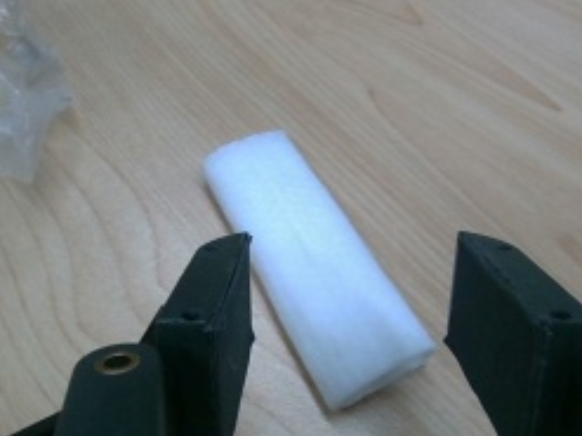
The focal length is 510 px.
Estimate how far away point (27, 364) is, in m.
0.138
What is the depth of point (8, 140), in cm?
15.3
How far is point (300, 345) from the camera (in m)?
0.134
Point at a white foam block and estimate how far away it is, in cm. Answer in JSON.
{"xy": [356, 335], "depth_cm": 13.1}
